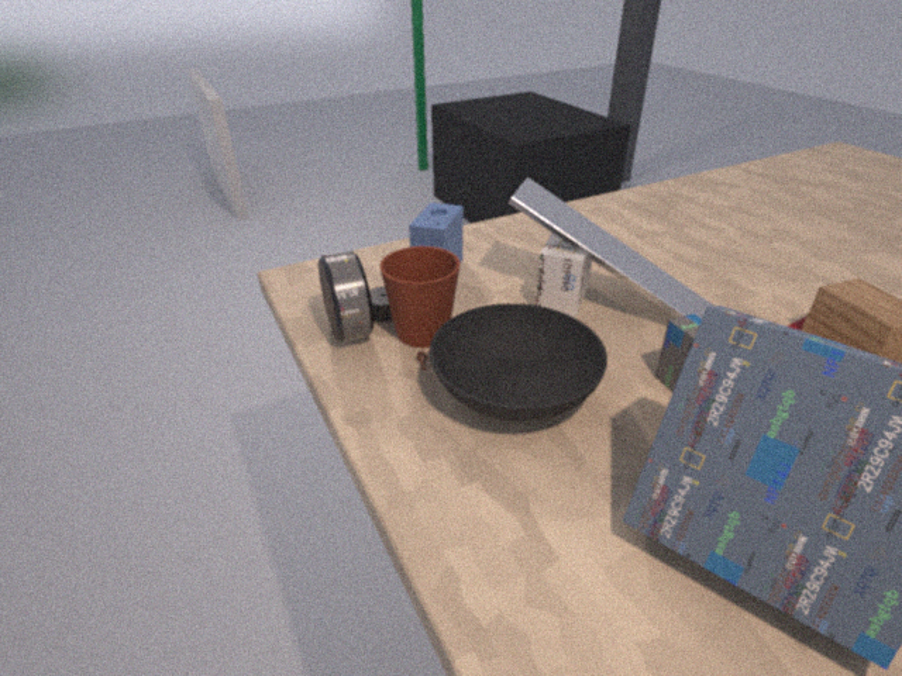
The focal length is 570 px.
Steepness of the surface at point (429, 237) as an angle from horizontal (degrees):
90 deg
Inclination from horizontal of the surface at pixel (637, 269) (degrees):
28 deg
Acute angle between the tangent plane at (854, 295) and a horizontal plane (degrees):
1 deg
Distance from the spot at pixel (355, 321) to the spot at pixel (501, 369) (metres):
0.14 m
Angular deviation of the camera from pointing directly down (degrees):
55 deg
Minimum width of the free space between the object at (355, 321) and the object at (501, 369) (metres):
0.07 m
